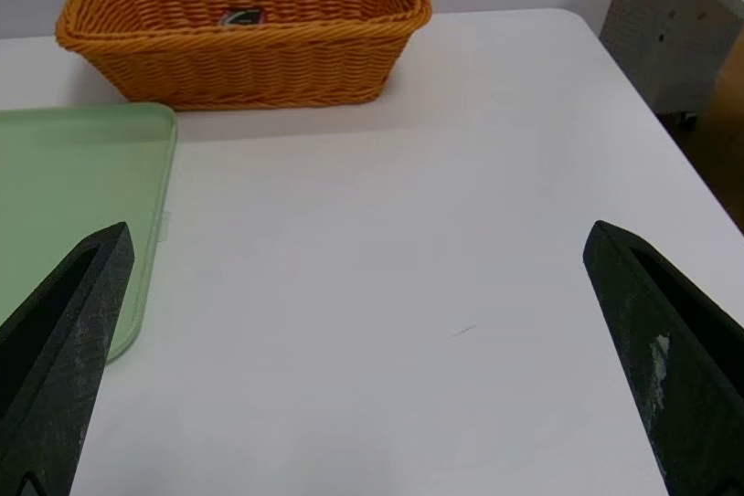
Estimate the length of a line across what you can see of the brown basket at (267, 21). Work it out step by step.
Physical size ≈ 28.5 cm
Edge pixels: (56, 30), (430, 15)
Size in the image = √((430 - 56)² + (30 - 15)²) = 374 px
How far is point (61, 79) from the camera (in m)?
0.56
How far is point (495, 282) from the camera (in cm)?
37.7
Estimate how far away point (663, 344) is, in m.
0.09
